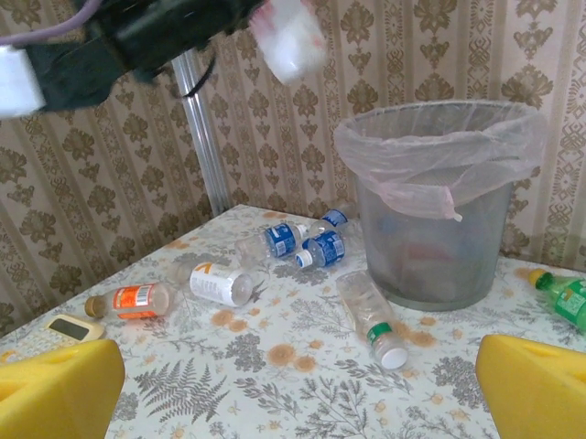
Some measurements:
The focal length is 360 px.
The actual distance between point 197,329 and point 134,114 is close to 22.3 inches.
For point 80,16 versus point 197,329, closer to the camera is point 80,16.
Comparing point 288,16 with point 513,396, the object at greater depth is point 288,16.
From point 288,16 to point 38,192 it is 26.1 inches.
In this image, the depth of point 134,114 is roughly 34.4 inches.
